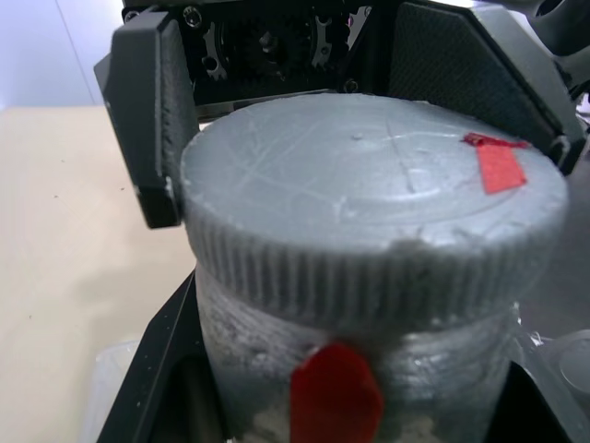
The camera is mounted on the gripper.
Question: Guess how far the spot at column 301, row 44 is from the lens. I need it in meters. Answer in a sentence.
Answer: I'd say 0.101m.

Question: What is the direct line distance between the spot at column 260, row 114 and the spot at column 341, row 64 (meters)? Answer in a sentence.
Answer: I get 0.052m.

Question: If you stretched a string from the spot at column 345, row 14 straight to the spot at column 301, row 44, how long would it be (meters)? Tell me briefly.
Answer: Just about 0.014m.

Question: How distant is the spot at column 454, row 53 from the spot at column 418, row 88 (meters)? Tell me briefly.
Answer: Around 0.016m.

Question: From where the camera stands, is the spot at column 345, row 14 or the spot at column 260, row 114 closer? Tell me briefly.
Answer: Closer: the spot at column 260, row 114

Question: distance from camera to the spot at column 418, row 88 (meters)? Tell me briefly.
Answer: Estimated at 0.086m.

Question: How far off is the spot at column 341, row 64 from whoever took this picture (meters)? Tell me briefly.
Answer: 0.105m or so.

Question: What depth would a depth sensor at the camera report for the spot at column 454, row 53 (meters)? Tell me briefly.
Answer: Depth: 0.070m.

